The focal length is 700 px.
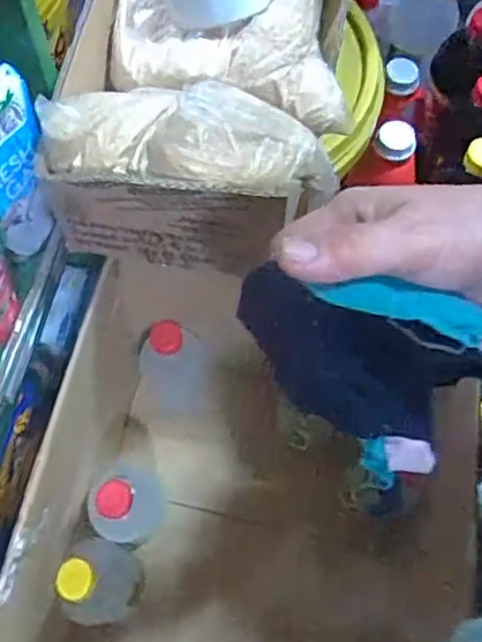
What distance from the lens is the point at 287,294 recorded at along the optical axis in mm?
282

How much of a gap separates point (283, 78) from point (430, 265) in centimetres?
25.4

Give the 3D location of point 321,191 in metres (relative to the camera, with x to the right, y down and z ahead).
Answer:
(0.056, -0.092, 0.480)

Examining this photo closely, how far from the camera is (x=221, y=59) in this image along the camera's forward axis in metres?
0.479

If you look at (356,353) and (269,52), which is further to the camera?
(269,52)

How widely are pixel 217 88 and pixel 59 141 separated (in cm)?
10.8

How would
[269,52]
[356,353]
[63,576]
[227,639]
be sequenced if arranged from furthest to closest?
[227,639] > [63,576] > [269,52] > [356,353]

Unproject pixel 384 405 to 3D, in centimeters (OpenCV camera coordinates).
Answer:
(5.9, 3.1, 30.3)

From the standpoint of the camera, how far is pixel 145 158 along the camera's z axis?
0.439 meters

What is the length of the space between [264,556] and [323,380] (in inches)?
19.91

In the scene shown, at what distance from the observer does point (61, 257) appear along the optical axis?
542mm

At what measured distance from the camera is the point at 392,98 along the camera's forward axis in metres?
0.694

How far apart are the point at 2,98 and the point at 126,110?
0.081 metres

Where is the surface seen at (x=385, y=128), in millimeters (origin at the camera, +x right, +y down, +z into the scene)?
(141, -189, 658)

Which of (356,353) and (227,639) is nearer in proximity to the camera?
(356,353)

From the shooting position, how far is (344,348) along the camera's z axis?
0.299 metres

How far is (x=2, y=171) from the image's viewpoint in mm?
464

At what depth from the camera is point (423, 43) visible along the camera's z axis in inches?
30.52

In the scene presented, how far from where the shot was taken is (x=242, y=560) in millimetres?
767

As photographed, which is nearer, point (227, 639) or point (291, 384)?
point (291, 384)

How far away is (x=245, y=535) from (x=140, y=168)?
459 mm

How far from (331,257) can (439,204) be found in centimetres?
5.5

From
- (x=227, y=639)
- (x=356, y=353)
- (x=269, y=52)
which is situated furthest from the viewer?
(x=227, y=639)
